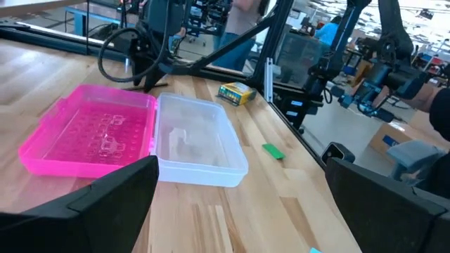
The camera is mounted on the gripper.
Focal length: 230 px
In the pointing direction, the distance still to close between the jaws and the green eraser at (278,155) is 301 mm.
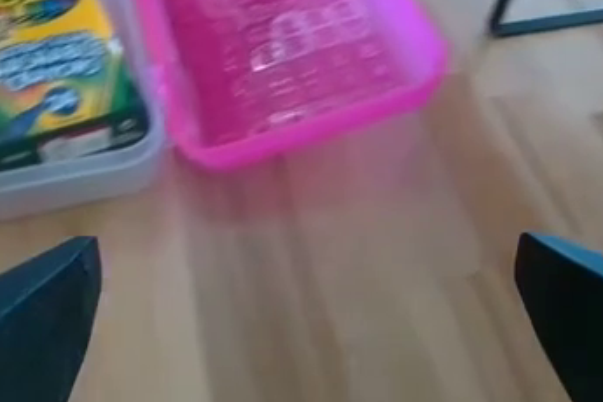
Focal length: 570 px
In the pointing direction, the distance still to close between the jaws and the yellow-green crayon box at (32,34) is 177 mm.
